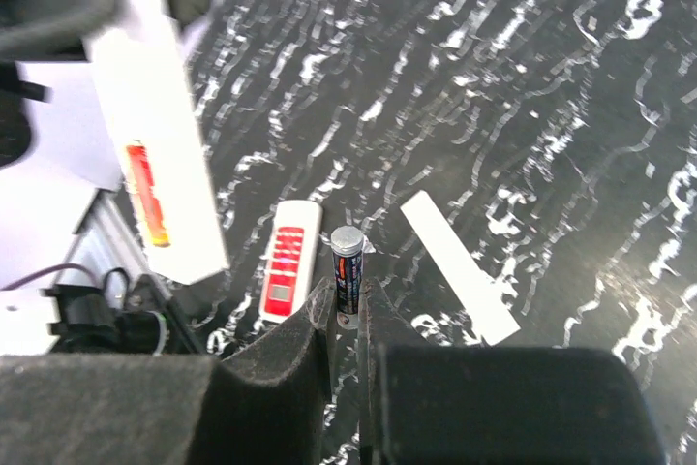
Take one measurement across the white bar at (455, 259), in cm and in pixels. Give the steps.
True size ≈ 15.4 cm
Endpoints: (416, 194), (503, 339)
Size in pixels = sqrt((503 - 416)^2 + (339 - 194)^2) = 169 px
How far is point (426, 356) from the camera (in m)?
0.034
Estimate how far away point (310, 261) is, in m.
0.444
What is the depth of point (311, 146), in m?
0.491
